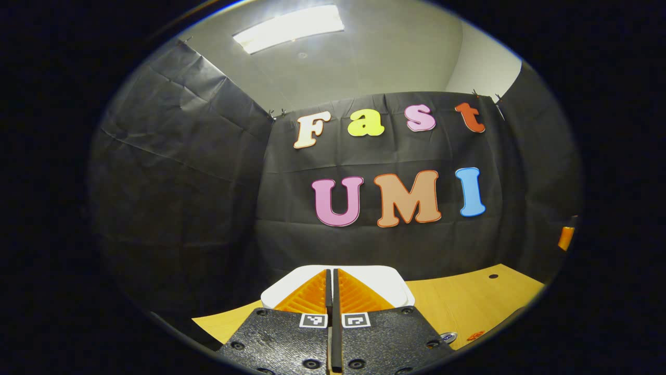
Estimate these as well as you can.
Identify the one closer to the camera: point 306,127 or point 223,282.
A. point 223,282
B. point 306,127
A.
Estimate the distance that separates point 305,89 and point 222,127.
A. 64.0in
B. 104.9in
A.
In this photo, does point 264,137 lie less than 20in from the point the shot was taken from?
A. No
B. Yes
A.
